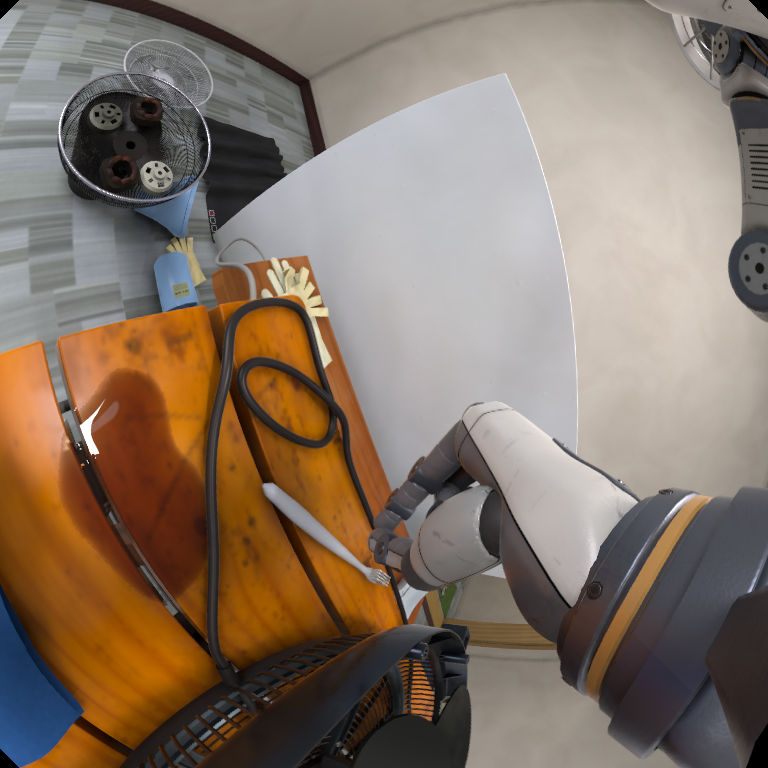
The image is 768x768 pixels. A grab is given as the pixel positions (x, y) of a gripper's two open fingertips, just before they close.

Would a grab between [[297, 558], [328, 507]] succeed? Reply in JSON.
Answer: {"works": true}

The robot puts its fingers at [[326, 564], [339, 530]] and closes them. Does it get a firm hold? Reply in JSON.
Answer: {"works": true}

